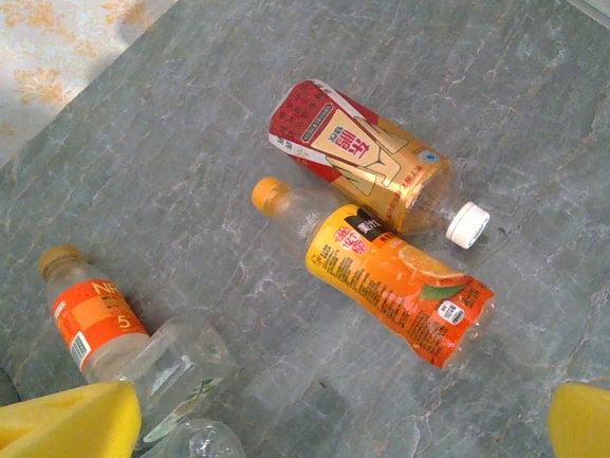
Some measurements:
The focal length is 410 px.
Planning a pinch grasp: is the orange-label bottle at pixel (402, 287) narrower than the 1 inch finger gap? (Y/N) N
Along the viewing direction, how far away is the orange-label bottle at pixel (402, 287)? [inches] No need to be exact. About 11 inches.
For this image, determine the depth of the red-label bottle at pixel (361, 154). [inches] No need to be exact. Maybe 12 inches.
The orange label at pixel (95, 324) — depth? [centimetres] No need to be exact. Approximately 35 centimetres.
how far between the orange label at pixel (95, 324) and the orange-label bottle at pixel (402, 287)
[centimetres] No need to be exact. Estimated: 26 centimetres.
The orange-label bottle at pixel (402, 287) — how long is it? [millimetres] Maybe 120 millimetres.
